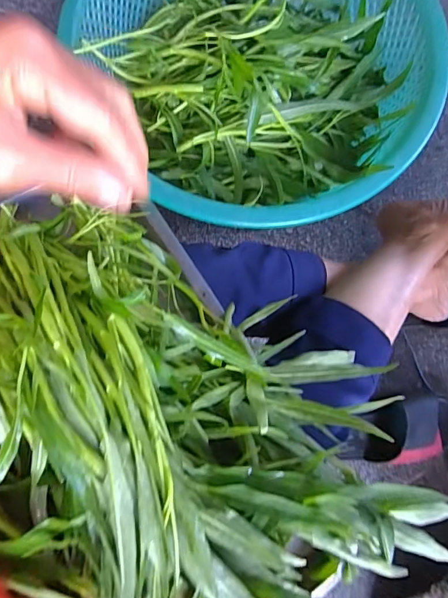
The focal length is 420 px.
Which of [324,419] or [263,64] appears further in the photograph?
[263,64]

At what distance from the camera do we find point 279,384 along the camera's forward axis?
1.025ft

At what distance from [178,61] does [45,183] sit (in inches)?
10.62

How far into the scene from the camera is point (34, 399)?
0.228 metres

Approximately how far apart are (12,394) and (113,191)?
14.0 cm

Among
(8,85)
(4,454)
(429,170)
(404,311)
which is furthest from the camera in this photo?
(429,170)

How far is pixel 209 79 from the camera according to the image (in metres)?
0.378

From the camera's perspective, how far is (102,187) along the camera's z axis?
0.660ft

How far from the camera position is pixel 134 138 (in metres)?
0.200

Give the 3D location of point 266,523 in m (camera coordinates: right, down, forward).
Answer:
(0.026, 0.134, 0.267)

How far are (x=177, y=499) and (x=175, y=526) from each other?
0.013 metres

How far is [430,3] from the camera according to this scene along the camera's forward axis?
1.184 feet

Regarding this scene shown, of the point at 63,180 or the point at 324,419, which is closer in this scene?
the point at 63,180

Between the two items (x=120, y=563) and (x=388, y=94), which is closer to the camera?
(x=120, y=563)

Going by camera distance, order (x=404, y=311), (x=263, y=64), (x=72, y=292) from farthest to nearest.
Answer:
1. (x=404, y=311)
2. (x=263, y=64)
3. (x=72, y=292)

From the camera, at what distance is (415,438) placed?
0.538 m

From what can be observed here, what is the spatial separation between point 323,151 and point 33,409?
0.330 metres

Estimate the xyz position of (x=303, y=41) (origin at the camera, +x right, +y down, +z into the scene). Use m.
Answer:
(0.078, -0.255, 0.389)

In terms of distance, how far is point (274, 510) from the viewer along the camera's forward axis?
0.269 metres

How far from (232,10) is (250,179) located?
175mm

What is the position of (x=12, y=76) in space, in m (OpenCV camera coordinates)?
(-0.083, -0.088, 0.157)

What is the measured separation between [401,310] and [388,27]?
0.976ft

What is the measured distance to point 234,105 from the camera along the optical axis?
0.384m
